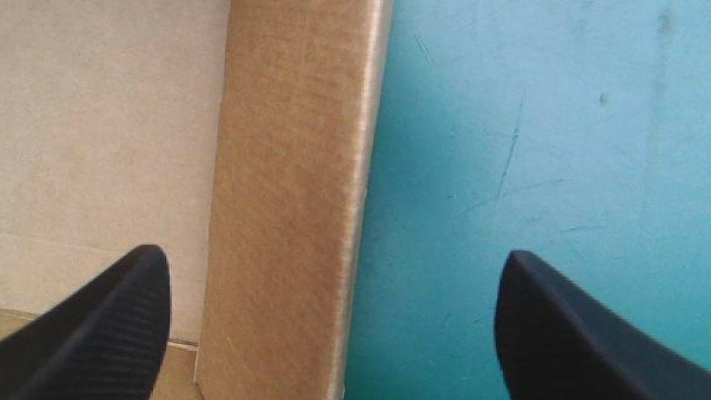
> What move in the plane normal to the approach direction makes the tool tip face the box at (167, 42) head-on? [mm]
left by 71 millimetres, then up by 20 millimetres
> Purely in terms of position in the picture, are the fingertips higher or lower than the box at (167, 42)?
lower
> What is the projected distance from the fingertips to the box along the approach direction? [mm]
151 millimetres
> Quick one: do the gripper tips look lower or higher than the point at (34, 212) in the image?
lower
